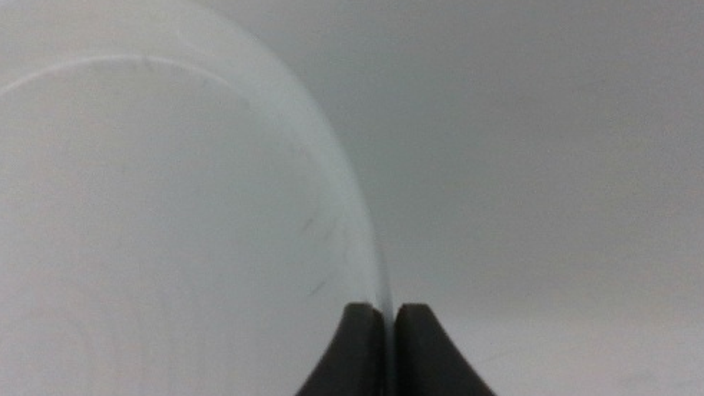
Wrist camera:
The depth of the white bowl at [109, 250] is 0.15 m.
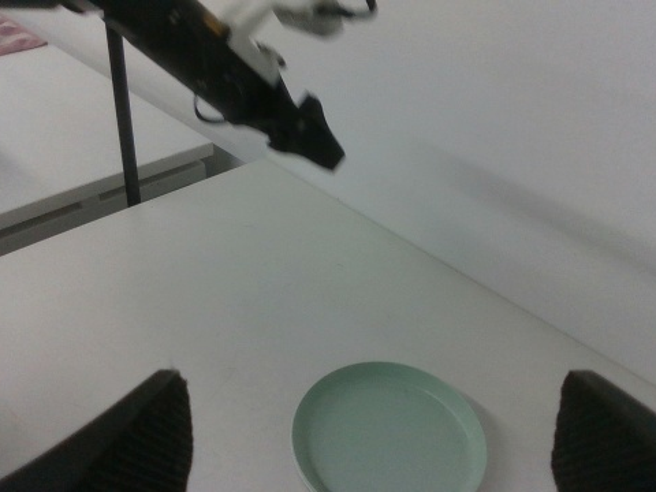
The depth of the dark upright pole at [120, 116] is 0.83 m.
